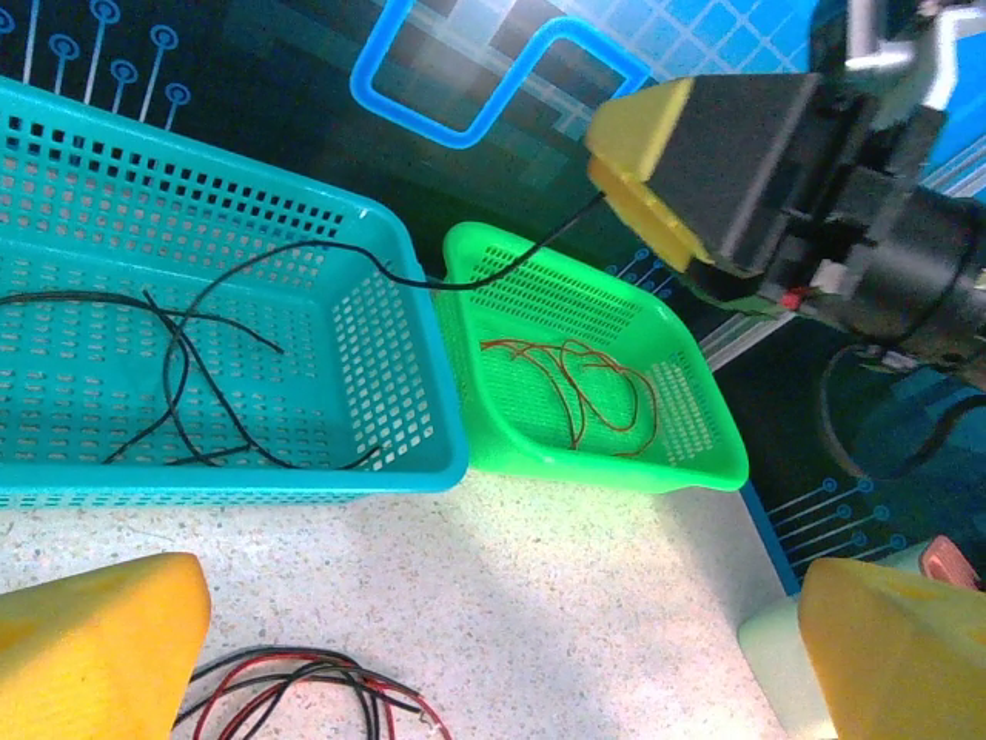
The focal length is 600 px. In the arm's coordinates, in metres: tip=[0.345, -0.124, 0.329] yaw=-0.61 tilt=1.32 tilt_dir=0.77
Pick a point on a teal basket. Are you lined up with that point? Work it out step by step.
Teal basket: pixel (117, 204)
Where the gripper would land, going straight down: below the picture
Offset right in the picture ≈ -0.145 m
Offset up in the picture ≈ 0.328 m
Picture right, in the arm's axes = (cos(yaw), sin(yaw)) = (cos(-0.61), sin(-0.61)) = (0.820, -0.573)
Picture up, in the arm's axes = (-sin(yaw), cos(yaw)) = (0.573, 0.820)
Move = offset right × picture right + offset up × picture up = -0.145 × (0.820, -0.573) + 0.328 × (0.573, 0.820) = (0.069, 0.352) m
New position = tip + move = (0.345, -0.124) + (0.069, 0.352) = (0.414, 0.228) m
Distance to move = √(0.069² + 0.352²) = 0.359 m
Lined up (within 0.02 m)? 0.359 ≥ 0.02, so no
